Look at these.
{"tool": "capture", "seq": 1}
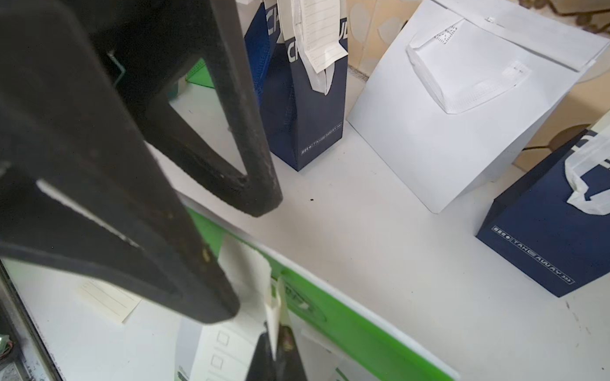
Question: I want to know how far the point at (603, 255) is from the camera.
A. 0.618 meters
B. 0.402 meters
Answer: B.

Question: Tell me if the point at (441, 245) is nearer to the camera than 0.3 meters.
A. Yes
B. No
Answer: B.

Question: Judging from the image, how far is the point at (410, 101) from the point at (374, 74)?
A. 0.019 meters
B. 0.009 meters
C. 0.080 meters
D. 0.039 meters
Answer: C.

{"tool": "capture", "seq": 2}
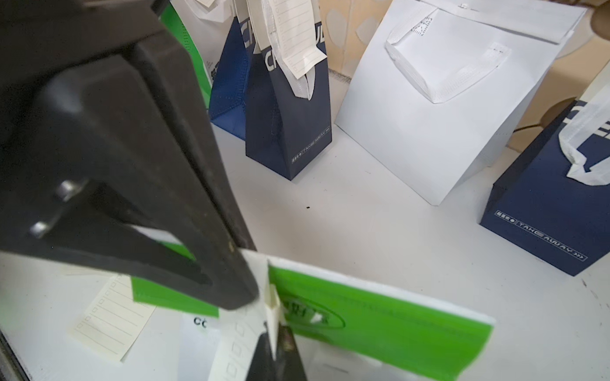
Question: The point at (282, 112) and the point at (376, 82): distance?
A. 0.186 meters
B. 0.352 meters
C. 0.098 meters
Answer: A.

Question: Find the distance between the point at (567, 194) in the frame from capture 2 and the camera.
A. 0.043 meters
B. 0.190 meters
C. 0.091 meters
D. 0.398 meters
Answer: D.

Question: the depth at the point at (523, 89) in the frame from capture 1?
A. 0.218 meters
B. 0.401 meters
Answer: B.

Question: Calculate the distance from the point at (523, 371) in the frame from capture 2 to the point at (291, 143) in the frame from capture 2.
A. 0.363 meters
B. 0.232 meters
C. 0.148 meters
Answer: A.

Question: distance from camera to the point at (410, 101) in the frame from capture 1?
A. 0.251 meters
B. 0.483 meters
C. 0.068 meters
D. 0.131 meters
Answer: B.

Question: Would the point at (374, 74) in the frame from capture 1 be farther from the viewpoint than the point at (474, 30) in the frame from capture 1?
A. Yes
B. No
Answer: A.

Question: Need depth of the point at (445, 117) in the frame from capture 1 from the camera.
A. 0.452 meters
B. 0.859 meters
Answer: A.

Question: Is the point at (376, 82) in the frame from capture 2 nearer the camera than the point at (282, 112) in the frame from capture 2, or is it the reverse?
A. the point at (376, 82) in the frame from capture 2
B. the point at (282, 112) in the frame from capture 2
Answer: B.

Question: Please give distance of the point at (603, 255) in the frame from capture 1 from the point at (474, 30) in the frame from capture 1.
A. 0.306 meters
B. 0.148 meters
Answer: A.

